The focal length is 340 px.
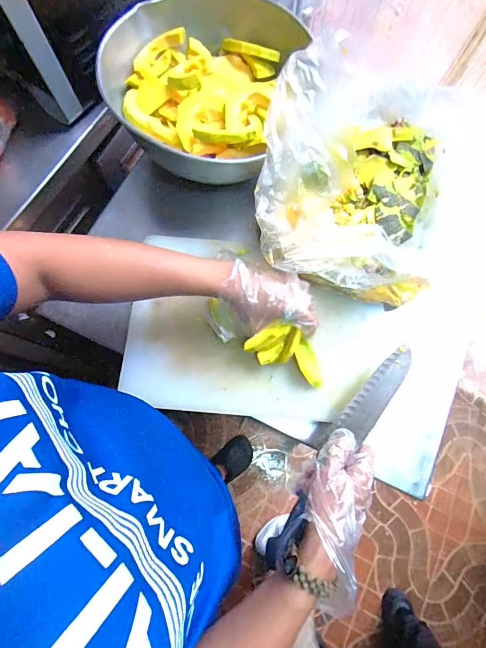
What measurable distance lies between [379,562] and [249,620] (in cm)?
106.8

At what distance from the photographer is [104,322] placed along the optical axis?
521 millimetres

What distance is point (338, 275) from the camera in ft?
1.349

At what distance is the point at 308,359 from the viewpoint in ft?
1.480

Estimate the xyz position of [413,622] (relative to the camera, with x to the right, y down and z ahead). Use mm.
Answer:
(522, 915, 1028)

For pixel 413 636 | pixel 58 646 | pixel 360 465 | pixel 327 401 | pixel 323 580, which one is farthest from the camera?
pixel 413 636

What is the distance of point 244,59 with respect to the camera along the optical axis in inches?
20.23

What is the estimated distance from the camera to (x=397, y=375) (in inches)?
16.11

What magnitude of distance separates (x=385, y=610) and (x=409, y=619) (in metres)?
0.070

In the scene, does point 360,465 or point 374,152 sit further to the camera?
point 374,152

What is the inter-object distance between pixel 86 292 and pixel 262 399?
257 mm

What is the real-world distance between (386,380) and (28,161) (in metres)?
0.652

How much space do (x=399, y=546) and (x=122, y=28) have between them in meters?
1.510

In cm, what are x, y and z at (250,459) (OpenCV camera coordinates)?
(2.8, 47.9, 119.0)

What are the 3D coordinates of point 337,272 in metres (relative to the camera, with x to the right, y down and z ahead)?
(0.115, -0.062, 0.409)

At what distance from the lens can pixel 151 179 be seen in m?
0.534

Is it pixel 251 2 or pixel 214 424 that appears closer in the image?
pixel 251 2

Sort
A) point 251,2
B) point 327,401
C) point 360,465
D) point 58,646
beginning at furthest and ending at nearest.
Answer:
1. point 251,2
2. point 327,401
3. point 360,465
4. point 58,646

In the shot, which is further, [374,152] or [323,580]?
[374,152]

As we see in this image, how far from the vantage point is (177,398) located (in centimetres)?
45.7

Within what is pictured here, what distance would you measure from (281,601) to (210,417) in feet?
3.023

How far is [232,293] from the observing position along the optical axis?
39.0 centimetres

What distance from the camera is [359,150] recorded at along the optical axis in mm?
483
